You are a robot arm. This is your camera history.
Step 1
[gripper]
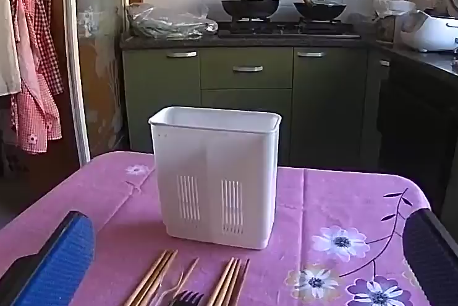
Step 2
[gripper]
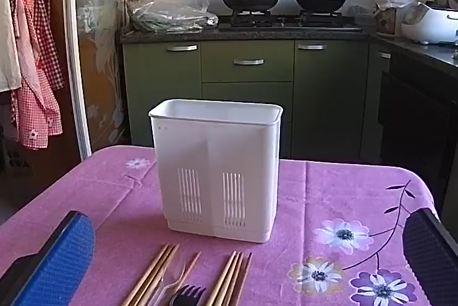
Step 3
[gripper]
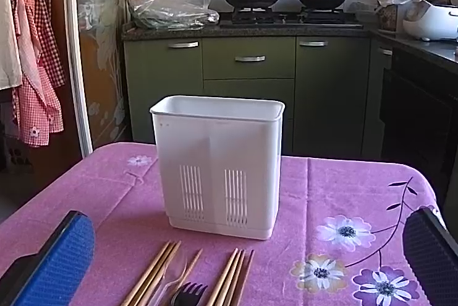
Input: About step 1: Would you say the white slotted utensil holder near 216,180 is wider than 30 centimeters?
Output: Nope.
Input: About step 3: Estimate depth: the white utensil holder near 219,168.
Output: 41.1 centimeters.
